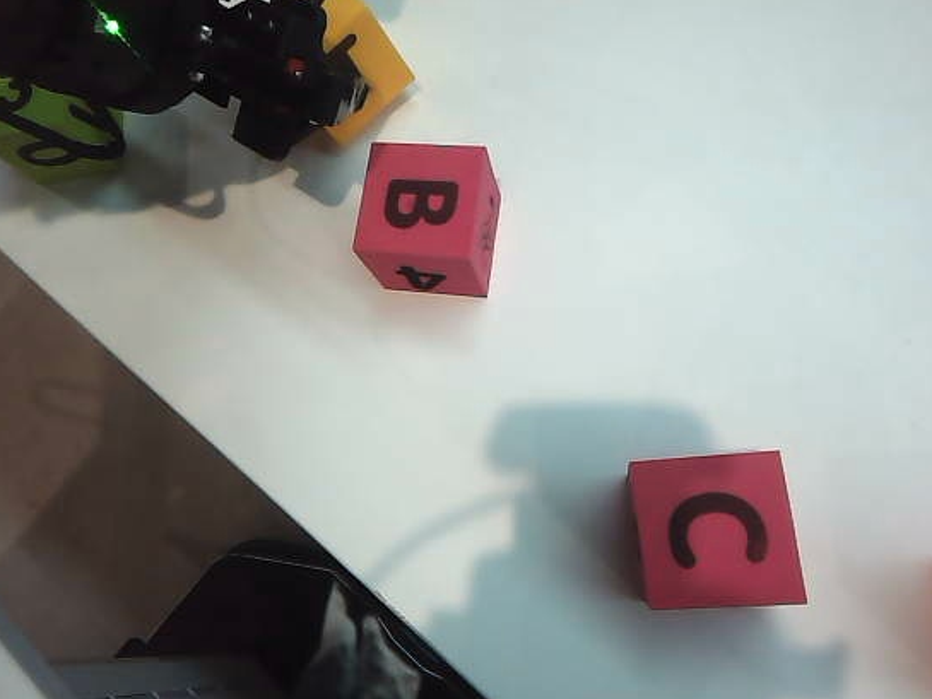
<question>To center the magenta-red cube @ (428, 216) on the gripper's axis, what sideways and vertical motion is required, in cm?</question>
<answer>The in-plane displacement from the gripper axis to the magenta-red cube @ (428, 216) amounts to 0.4cm to the right and 4.0cm down.</answer>
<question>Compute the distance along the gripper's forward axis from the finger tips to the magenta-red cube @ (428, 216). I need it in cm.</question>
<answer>24.0cm.</answer>
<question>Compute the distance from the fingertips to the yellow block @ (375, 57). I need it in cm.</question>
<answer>It measures 32.0cm.</answer>
